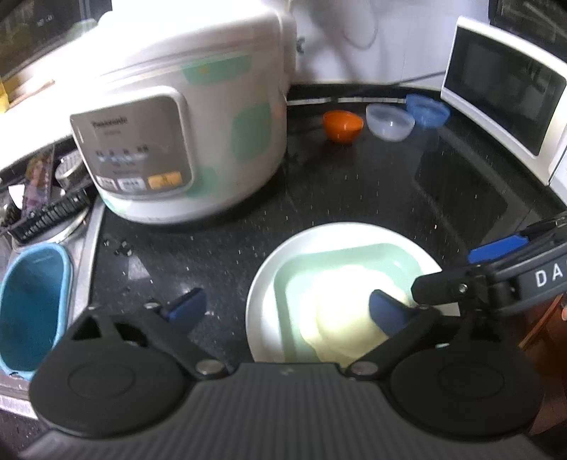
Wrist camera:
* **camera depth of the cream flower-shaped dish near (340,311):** 8 inches
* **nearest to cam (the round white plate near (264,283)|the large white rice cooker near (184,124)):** the large white rice cooker
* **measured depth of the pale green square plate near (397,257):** 9 inches
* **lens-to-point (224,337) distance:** 8 inches
